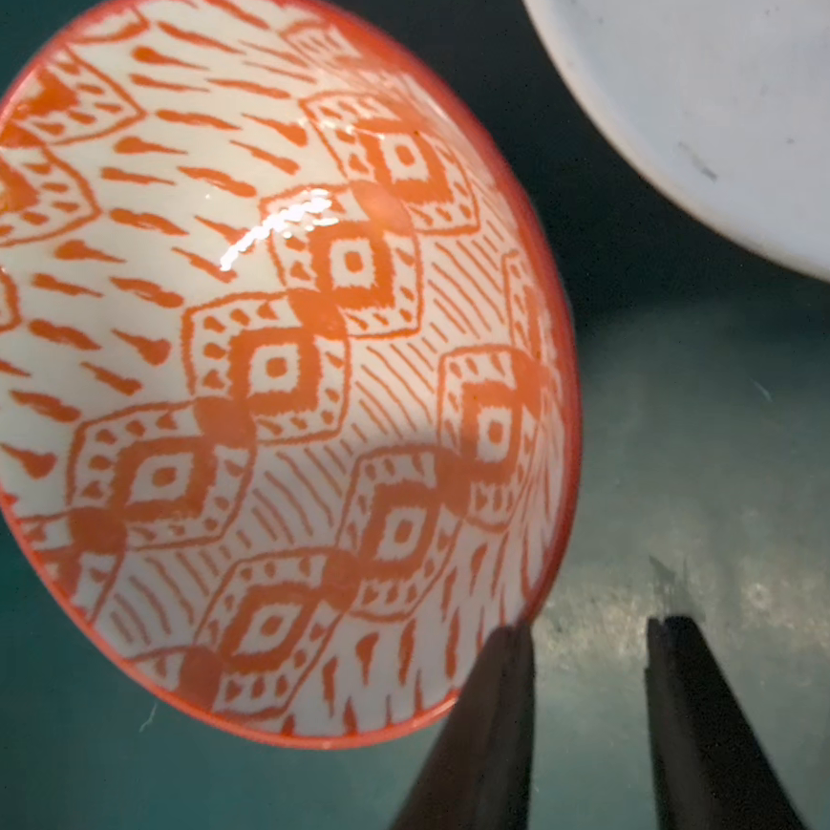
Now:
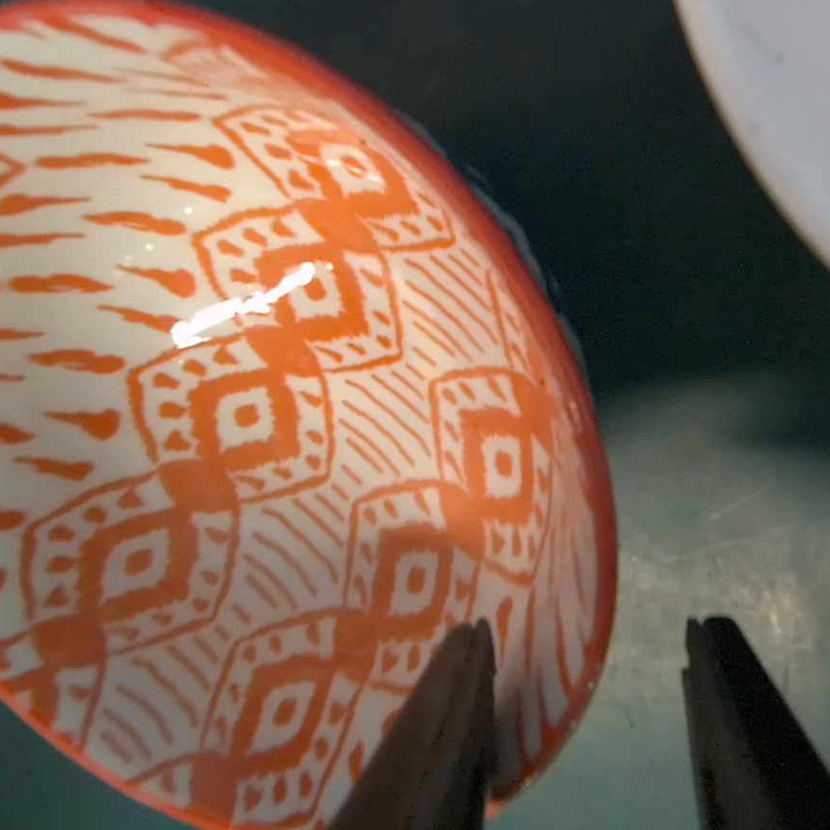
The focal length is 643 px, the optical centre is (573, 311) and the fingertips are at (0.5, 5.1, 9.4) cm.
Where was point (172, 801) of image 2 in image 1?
[162, 683]
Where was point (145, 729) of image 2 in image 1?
[148, 617]
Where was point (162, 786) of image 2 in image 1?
[156, 669]
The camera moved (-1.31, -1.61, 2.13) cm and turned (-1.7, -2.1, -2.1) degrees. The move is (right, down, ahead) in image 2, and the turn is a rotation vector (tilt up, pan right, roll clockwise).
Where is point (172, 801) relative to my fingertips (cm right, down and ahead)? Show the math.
Match in image 1: (162, 683)
Lens distortion: small
Without the rotation = (162, 683) rotated by (1.7, 2.1, 2.1) degrees = (188, 636)
Disparity in y = 636 − 801 = -165 px
Pixels from centre = 636 − 311 = 325 px
Depth = (focal length × move down − pixels from centre × move ahead) ÷ disparity = (643 × (-1.61) − 325 × 2.13) ÷ (-165) = (-1035.23 − 692.25) ÷ (-165) = -1727.48 ÷ (-165) = 10.5 cm
Right of the camera ≈ -6.6 cm
Down from the camera ≈ 7.5 cm
Offset = (right, down, depth) − fingertips = (-6.6, 7.5, 10.5) − (0.5, 5.1, 9.4) = (-7.1, 2.4, 1.1) cm
Between the fingers? no
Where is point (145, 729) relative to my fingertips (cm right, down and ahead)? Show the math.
Match in image 1: (148, 617)
Lens distortion: small
Without the rotation = (148, 617) rotated by (1.7, 2.1, 2.1) degrees = (176, 573)
Disparity in y = 573 − 729 = -156 px
Pixels from centre = 573 − 311 = 262 px
Depth = (focal length × move down − pixels from centre × move ahead) ÷ disparity = (643 × (-1.61) − 262 × 2.13) ÷ (-156) = (-1035.23 − 558.06) ÷ (-156) = -1593.29 ÷ (-156) = 10.2 cm
Right of the camera ≈ -6.8 cm
Down from the camera ≈ 6.2 cm
Offset = (right, down, depth) − fingertips = (-6.8, 6.2, 10.2) − (0.5, 5.1, 9.4) = (-7.3, 1.1, 0.8) cm
Between the fingers? no
